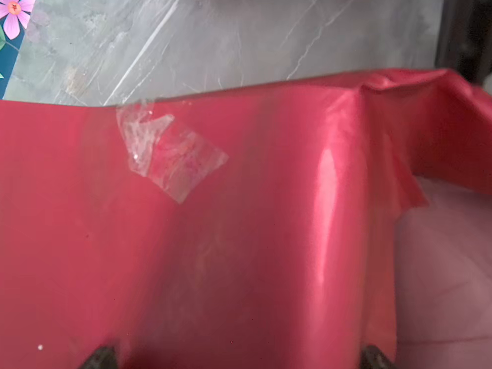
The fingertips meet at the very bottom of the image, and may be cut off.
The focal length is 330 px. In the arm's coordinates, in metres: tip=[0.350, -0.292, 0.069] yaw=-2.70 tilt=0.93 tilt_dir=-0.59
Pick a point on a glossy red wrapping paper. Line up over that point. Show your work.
Glossy red wrapping paper: pixel (233, 281)
Spot straight below the gripper: (237, 368)
Error right in the image ~ 0.012 m
Error up in the image ~ 0.022 m
Image right, in the arm's axes = (cos(yaw), sin(yaw)) = (cos(-2.70), sin(-2.70)) = (-0.904, -0.427)
Image up, in the arm's axes = (-sin(yaw), cos(yaw)) = (0.427, -0.904)
Move = error right * image right + error up * image up = 0.012 * (-0.904, -0.427) + 0.022 * (0.427, -0.904) = (-0.001, -0.025) m
Target = tip + move = (0.350, -0.292) + (-0.001, -0.025) = (0.349, -0.317) m
Length of the move = sqrt((-0.001)**2 + (-0.025)**2) = 0.025 m
Lined up before moving (within 0.02 m)? 0.025 >= 0.02, so no
